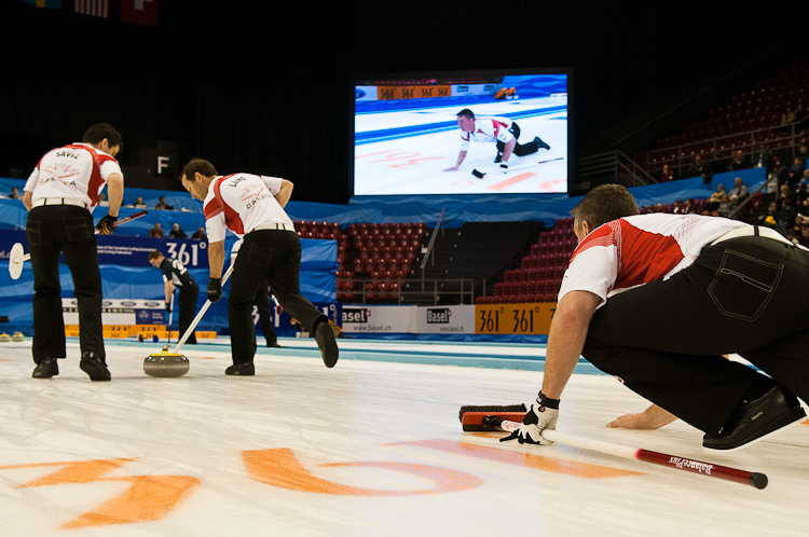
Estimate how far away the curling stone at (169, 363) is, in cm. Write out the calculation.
Edges: (143, 363), (189, 363)
Actual size ≈ 25.8 cm
Size in pixels = 189 - 143 = 46 px
Focal length ≈ 690 px
Depth = focal length * actual size / size in pixels = 690 * 25.8 / 46 = 387.0 cm
